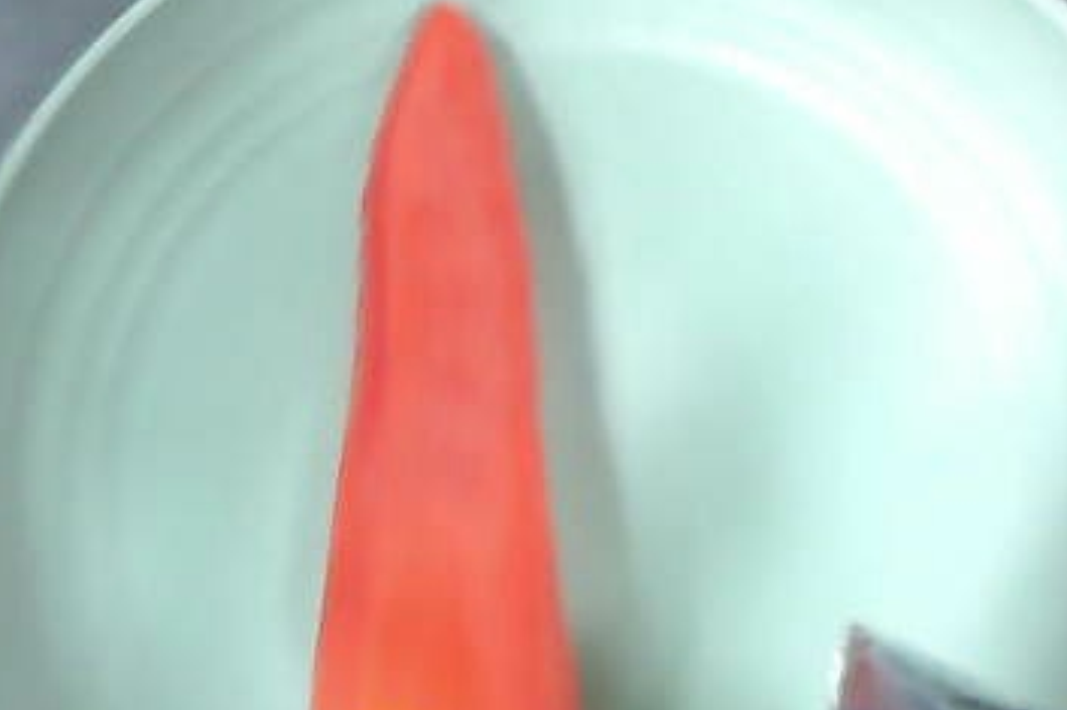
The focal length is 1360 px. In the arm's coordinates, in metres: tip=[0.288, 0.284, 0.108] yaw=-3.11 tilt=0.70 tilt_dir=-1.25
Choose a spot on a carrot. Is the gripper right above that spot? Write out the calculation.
Carrot: pixel (442, 493)
Going straight down, the gripper lands at: (455, 703)
Offset right in the image ≈ -0.002 m
Offset up in the image ≈ 0.029 m
Image right, in the arm's axes = (cos(yaw), sin(yaw)) = (cos(-3.11), sin(-3.11)) = (-1.000, -0.032)
Image up, in the arm's axes = (-sin(yaw), cos(yaw)) = (0.032, -1.000)
Move = offset right × image right + offset up × image up = -0.002 × (-1.000, -0.032) + 0.029 × (0.032, -1.000) = (0.003, -0.029) m
Target = tip + move = (0.288, 0.284) + (0.003, -0.029) = (0.291, 0.255) m
Length of the move = √(0.003² + (-0.029)²) = 0.029 m
Lined up (within 0.02 m)? 0.029 ≥ 0.02, so no
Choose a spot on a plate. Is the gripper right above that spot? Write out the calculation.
Plate: pixel (896, 285)
Going straight down, the gripper lands at: (455, 703)
Offset right in the image ≈ 0.064 m
Offset up in the image ≈ 0.065 m
Image right, in the arm's axes = (cos(yaw), sin(yaw)) = (cos(-3.11), sin(-3.11)) = (-1.000, -0.032)
Image up, in the arm's axes = (-sin(yaw), cos(yaw)) = (0.032, -1.000)
Move = offset right × image right + offset up × image up = 0.064 × (-1.000, -0.032) + 0.065 × (0.032, -1.000) = (-0.062, -0.067) m
Target = tip + move = (0.288, 0.284) + (-0.062, -0.067) = (0.226, 0.217) m
Length of the move = √((-0.062)² + (-0.067)²) = 0.091 m
Lined up (within 0.02 m)? 0.091 ≥ 0.02, so no
